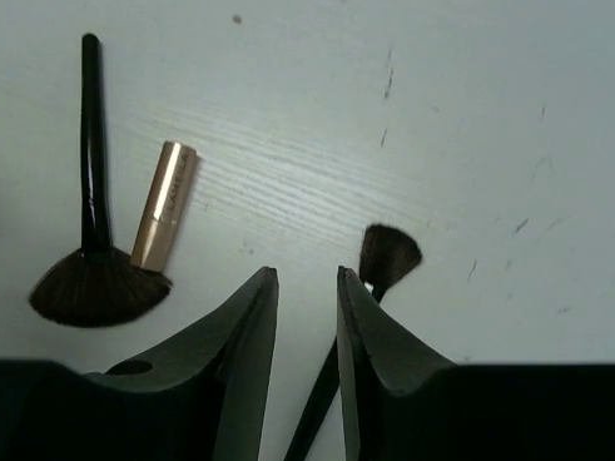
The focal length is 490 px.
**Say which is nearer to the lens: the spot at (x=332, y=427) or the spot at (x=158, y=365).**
the spot at (x=158, y=365)

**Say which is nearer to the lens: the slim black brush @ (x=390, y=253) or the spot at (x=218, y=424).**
the spot at (x=218, y=424)

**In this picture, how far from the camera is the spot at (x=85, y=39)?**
32.2 cm

